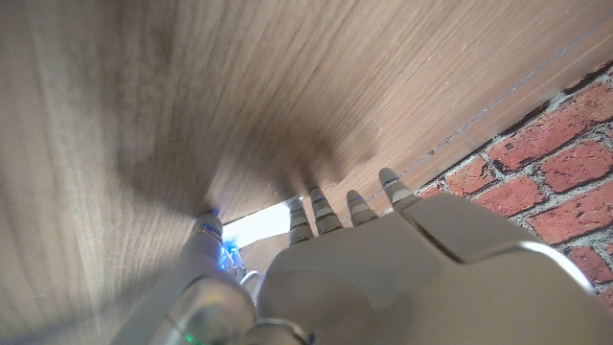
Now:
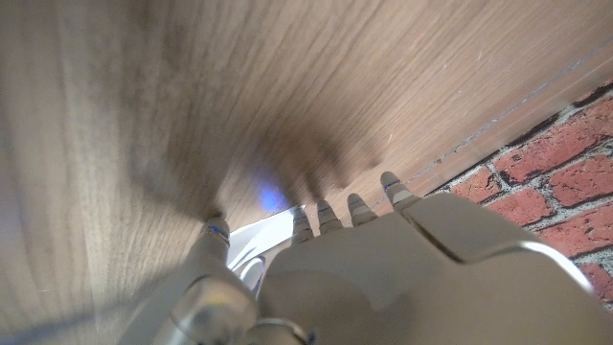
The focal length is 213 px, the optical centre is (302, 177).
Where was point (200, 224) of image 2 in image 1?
[193, 222]
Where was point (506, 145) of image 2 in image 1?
[499, 134]
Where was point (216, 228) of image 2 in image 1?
[209, 226]
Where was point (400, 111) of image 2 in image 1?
[388, 104]
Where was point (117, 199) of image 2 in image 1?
[107, 202]
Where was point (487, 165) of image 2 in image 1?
[480, 154]
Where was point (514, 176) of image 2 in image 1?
[508, 165]
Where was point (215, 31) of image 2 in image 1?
[191, 32]
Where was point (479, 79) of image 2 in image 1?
[465, 69]
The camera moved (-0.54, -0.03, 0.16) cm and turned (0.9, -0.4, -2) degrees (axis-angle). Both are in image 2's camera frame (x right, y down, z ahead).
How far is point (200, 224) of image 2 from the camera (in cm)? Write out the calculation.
Match in image 1: (193, 222)
Lens distortion: small
Corrected for the turn = (193, 222) rotated by (-0.9, 0.4, 2) degrees = (193, 222)
Shift in x = 193 - 200 = -7 px, too small to triangulate
Depth by eye ≈ 15.2 cm
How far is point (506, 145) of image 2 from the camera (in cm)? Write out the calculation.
Match in image 1: (499, 134)
Lens distortion: small
Corrected for the turn = (499, 134) rotated by (-0.9, 0.4, 2) degrees = (503, 144)
Shift in x = 503 - 506 = -3 px, too small to triangulate
Depth by eye ≈ 42.8 cm
